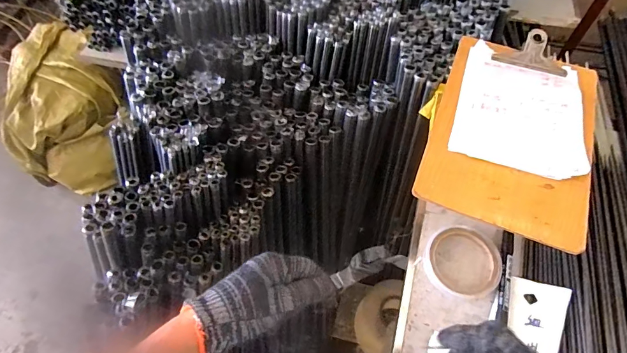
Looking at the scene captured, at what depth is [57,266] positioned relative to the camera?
4.612ft

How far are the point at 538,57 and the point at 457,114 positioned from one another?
0.158 meters

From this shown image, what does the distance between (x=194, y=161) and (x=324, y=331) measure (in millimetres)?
630

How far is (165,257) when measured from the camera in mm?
585

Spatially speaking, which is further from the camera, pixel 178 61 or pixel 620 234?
pixel 178 61

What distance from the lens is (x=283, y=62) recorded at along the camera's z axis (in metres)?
0.759

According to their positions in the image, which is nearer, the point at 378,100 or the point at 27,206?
the point at 378,100

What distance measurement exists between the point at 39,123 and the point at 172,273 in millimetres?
1065

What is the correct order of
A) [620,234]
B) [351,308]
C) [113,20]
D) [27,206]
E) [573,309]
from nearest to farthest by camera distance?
[573,309] < [620,234] < [351,308] < [113,20] < [27,206]

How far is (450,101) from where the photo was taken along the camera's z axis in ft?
1.653

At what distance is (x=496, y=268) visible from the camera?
492mm

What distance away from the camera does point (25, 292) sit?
4.426 ft

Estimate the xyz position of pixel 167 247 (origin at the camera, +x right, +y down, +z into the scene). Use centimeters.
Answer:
(-23.4, 11.4, 59.2)

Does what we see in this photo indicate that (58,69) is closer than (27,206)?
Yes

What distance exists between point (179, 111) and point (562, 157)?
618 millimetres

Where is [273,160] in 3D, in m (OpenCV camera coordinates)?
(-0.074, -0.029, 0.690)

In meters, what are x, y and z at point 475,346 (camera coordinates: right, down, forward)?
(0.131, 0.137, 0.298)

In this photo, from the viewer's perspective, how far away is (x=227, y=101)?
743 mm

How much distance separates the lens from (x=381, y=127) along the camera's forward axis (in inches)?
28.60

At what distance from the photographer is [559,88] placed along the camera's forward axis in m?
0.504

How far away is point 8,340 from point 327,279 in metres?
1.448

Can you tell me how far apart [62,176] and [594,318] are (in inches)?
63.79

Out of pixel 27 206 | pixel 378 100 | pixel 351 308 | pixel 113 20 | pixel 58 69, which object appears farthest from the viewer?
pixel 27 206
